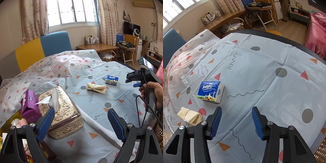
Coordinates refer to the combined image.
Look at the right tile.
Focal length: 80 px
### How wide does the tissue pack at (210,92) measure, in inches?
2.1 inches

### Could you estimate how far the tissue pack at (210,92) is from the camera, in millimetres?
186 millimetres

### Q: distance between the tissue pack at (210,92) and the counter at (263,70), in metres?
0.145 metres

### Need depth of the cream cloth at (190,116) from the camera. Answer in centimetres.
18.8 centimetres

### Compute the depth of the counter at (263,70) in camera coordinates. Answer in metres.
0.185 metres

